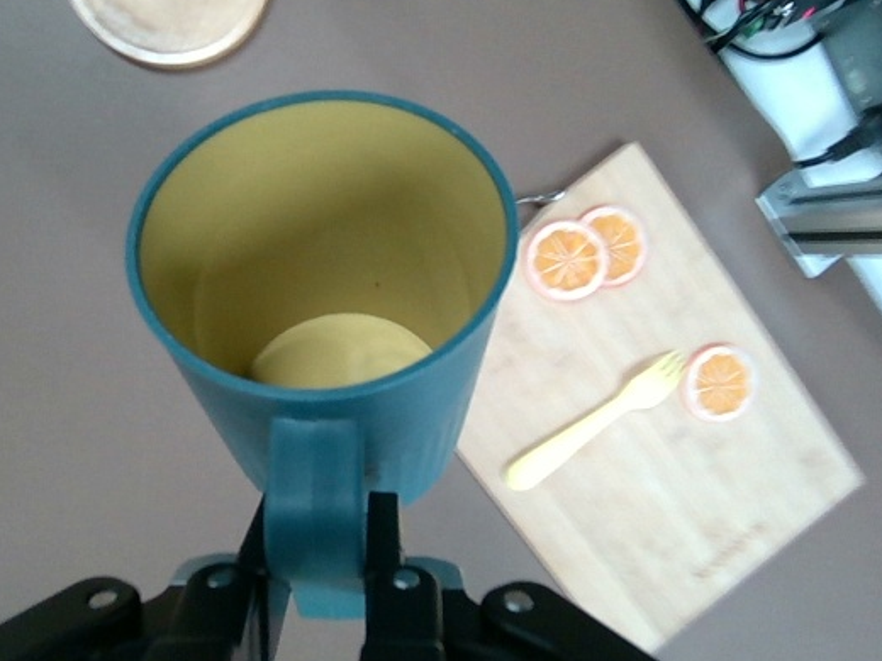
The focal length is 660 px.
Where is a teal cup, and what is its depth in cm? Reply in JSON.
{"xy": [331, 351], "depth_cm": 22.4}
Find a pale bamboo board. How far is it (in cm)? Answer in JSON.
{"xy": [670, 453], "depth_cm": 50.0}
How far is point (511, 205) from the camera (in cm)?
13.8
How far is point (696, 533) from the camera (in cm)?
51.2
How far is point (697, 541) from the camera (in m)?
0.513
